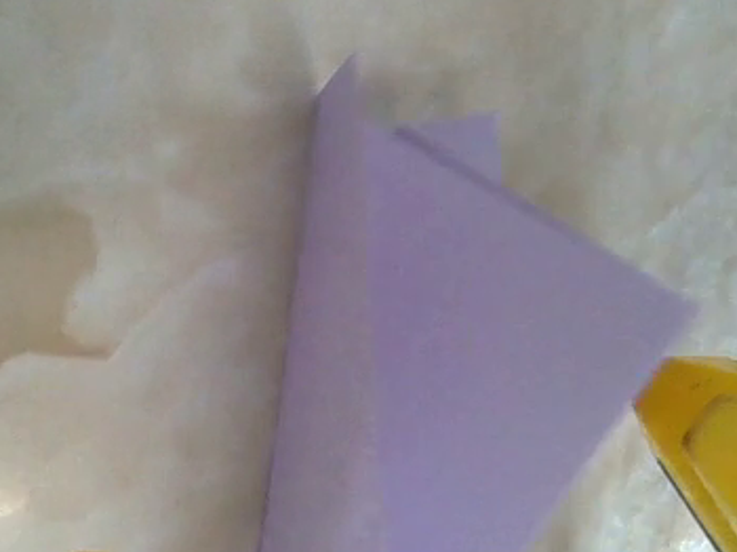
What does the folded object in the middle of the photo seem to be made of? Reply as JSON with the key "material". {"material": "paper"}
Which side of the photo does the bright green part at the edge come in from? It's yellow, not green; the right side.
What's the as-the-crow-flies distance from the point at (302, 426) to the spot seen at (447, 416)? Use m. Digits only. 0.029
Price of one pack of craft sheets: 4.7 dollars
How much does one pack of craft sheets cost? One pack of craft sheets costs 4.7 dollars.
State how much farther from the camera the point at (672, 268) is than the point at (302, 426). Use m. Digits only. 0.213
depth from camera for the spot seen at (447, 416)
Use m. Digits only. 0.160
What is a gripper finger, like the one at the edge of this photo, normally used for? It is normally used for grasping and holding objects.
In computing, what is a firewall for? A firewall controls network traffic to help block unwanted or unsafe connections.
